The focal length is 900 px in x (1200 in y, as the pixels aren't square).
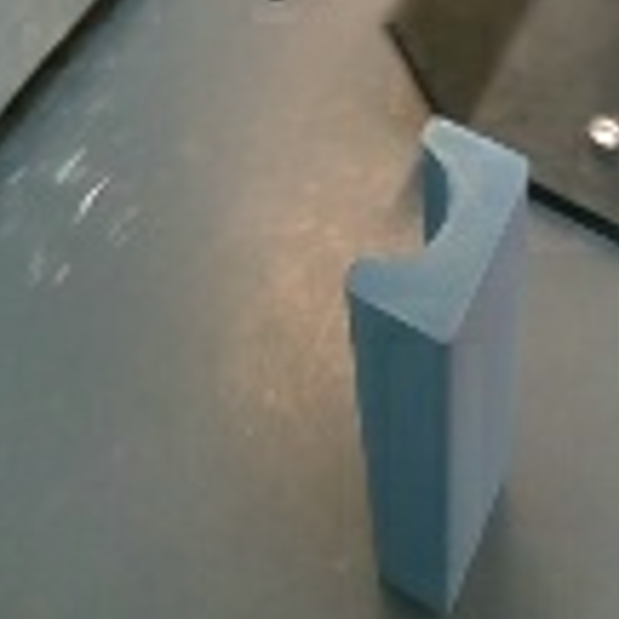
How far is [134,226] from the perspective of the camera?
31.7cm

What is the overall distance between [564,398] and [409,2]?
11.2 centimetres

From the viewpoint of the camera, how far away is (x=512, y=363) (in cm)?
21.7

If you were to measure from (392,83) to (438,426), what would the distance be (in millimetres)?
173

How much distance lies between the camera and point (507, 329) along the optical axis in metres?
0.201

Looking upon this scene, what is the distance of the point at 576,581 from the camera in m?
0.241

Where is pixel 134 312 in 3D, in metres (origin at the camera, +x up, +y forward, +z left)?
(-0.001, 0.300, 0.056)

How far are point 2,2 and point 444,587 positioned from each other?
0.742 ft

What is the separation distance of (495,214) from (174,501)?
0.133 m

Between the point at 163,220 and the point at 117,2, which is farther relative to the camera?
the point at 117,2

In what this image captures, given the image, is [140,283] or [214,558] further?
[140,283]

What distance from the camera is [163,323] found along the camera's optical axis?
29.7cm

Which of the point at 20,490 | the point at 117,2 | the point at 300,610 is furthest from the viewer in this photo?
the point at 117,2

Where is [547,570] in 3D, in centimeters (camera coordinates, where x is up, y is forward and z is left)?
(-5.5, 24.4, -6.6)

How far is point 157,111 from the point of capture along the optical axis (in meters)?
0.341

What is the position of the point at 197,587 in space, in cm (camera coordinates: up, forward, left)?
(-5.8, 25.6, 3.0)

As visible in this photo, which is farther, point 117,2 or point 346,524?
point 117,2

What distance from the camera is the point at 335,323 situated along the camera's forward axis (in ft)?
0.949

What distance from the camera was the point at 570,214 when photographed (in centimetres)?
29.6

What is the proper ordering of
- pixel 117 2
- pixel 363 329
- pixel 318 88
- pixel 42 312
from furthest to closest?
1. pixel 117 2
2. pixel 318 88
3. pixel 42 312
4. pixel 363 329

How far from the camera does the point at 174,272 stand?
30.6 cm

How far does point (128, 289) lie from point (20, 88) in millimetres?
79
